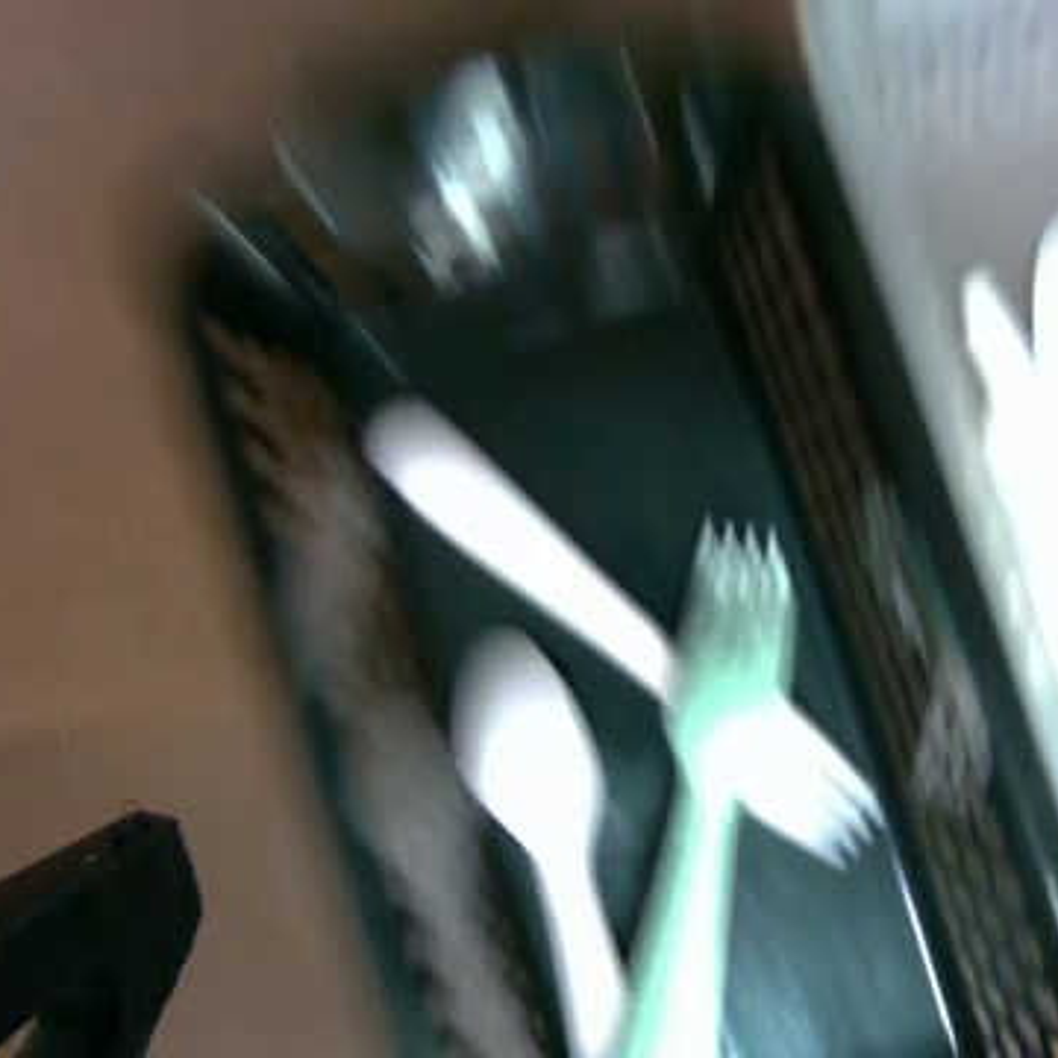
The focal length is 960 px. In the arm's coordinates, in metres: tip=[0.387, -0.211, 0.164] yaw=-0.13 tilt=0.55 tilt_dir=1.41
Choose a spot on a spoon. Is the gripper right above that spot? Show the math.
Spoon: at (536, 771)
Where the gripper would land: (610, 714)
Offset right in the image ~ -0.018 m
Offset up in the image ~ -0.013 m
Image right, in the arm's axes = (cos(yaw), sin(yaw)) = (cos(-0.13), sin(-0.13)) = (0.992, -0.130)
Image up, in the arm's axes = (-sin(yaw), cos(yaw)) = (0.130, 0.992)
Move = offset right * image right + offset up * image up = -0.018 * (0.992, -0.130) + (-0.013) * (0.130, 0.992) = (-0.020, -0.011) m
Goal = tip + move = (0.387, -0.211) + (-0.020, -0.011) = (0.367, -0.222) m
Length of the move = sqrt((-0.020)**2 + (-0.011)**2) = 0.023 m
Lined up (within 0.02 m)? 0.023 >= 0.02, so no
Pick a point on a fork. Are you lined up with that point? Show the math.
Fork: at (715, 747)
Where the gripper would land: (610, 714)
Offset right in the image ~ 0.028 m
Offset up in the image ~ -0.008 m
Image right, in the arm's axes = (cos(yaw), sin(yaw)) = (cos(-0.13), sin(-0.13)) = (0.992, -0.130)
Image up, in the arm's axes = (-sin(yaw), cos(yaw)) = (0.130, 0.992)
Move = offset right * image right + offset up * image up = 0.028 * (0.992, -0.130) + (-0.008) * (0.130, 0.992) = (0.027, -0.012) m
Goal = tip + move = (0.387, -0.211) + (0.027, -0.012) = (0.414, -0.223) m
Length of the move = sqrt(0.027**2 + (-0.012)**2) = 0.030 m
Lined up (within 0.02 m)? 0.030 >= 0.02, so no
